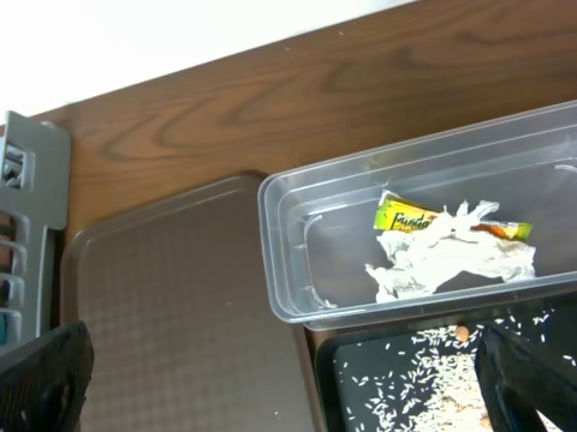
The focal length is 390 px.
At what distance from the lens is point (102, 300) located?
0.48 m

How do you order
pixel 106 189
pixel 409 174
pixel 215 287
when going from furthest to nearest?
pixel 106 189 → pixel 215 287 → pixel 409 174

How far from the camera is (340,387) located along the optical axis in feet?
1.25

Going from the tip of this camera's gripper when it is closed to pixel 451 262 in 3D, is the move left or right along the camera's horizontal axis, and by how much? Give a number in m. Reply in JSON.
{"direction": "right", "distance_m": 0.152}

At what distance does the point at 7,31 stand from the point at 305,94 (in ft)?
1.25

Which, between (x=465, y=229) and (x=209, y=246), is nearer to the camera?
(x=465, y=229)

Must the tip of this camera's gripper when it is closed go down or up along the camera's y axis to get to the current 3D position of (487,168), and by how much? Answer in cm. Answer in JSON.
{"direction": "up", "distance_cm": 8.3}

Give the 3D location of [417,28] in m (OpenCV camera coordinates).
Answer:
(0.159, -0.232, 0.480)

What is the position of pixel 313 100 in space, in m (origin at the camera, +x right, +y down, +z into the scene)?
(0.031, -0.145, 0.489)

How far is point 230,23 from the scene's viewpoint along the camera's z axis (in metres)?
0.50

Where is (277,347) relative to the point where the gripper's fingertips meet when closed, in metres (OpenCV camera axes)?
(-0.010, 0.102, 0.310)

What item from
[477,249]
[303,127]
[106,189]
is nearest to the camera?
[477,249]

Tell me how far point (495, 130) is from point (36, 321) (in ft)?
1.78

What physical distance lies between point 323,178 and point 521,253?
0.618 feet

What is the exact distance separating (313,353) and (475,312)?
159mm

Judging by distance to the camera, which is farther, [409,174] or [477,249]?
[409,174]

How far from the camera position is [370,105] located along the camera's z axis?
0.47 metres

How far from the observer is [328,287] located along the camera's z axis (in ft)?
1.34

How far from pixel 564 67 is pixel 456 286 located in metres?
0.27

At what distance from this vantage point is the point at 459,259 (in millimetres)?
360

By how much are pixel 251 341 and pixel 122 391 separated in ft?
0.55

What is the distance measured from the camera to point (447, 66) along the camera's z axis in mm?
453

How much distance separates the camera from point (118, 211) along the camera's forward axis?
0.52m

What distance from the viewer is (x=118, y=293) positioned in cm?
47.8

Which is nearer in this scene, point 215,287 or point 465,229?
point 465,229

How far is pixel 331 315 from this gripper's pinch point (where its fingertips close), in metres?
0.23

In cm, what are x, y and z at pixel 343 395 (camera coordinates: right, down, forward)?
(5.3, 17.3, 37.7)
